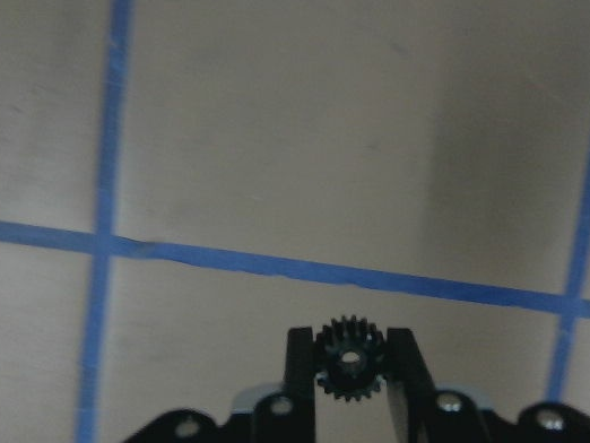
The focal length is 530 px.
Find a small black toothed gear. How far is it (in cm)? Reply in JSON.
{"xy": [349, 344], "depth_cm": 14.6}
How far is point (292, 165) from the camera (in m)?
0.261
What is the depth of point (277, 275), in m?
0.266
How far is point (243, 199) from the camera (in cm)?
26.1
